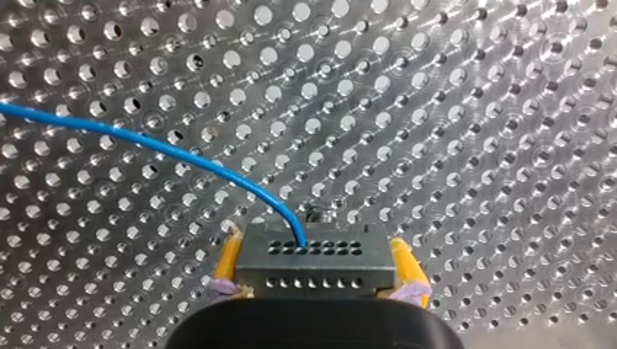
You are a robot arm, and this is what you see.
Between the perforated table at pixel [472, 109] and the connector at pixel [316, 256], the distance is 16 cm.
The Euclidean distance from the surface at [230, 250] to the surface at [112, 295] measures 21 cm.
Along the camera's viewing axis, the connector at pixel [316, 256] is 13 cm out.
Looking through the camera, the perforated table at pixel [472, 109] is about 24 cm away.
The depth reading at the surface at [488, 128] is 25 cm.
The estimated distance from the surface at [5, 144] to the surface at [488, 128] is 28 cm.
